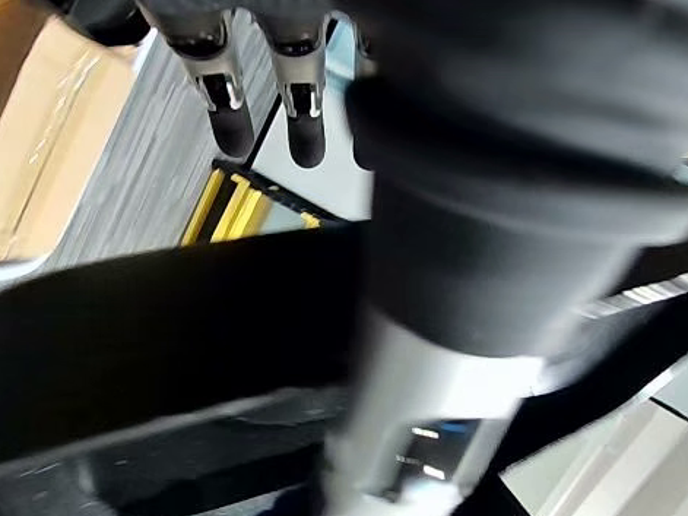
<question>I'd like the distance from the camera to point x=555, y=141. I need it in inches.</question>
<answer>2.3 inches.</answer>
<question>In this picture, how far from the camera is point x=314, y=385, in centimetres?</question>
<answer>10.5 centimetres.</answer>
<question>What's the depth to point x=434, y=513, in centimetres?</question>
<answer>13.9 centimetres.</answer>
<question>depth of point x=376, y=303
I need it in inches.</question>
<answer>3.9 inches.</answer>
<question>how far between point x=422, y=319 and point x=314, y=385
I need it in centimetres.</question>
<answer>3.3 centimetres.</answer>
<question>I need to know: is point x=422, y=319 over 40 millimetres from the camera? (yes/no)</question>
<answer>Yes.</answer>
